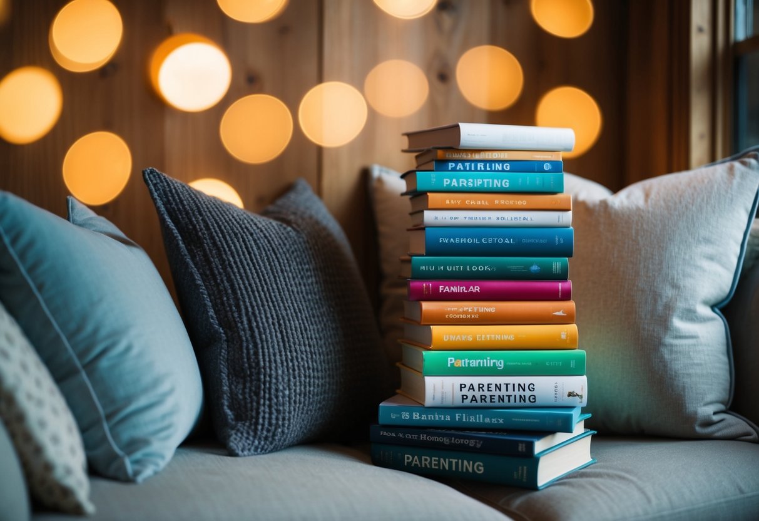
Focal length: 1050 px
Query: Camera distance of the dark blue book @ column 492, row 242?
Result: 1.44 meters.
Query: Kindly provide the distance between the teal book @ column 489, row 463 and the patterned pillow @ column 274, row 317.
Result: 0.34 meters.
Query: which is nearer, the spot at pixel column 42, row 12 or the teal book @ column 489, row 463
Result: The teal book @ column 489, row 463.
Query: The spot at pixel column 8, row 420 closer than the book stack @ column 489, row 311?
Result: Yep.
Query: I'd like the distance from the camera to the patterned pillow @ column 274, row 317.
Result: 1.42 meters.
Query: Can you measure the orange book @ column 492, row 335 to the spot at pixel column 713, row 354?
Result: 0.33 meters.
Query: i need the depth for the orange book @ column 492, row 335
Result: 1.43 meters.
